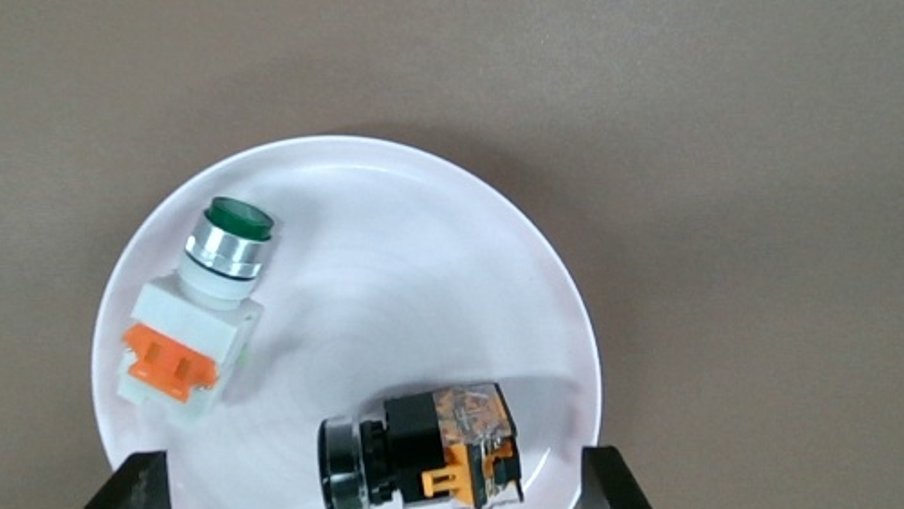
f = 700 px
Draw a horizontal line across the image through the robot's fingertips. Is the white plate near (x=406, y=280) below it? No.
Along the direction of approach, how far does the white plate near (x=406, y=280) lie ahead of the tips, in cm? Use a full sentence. The axial distance from the jaws to the white plate is 9.8 cm.
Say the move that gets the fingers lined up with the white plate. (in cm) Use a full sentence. Lining the jaws up with the white plate requires a translation of 0.7 cm to the right and 2.1 cm up.
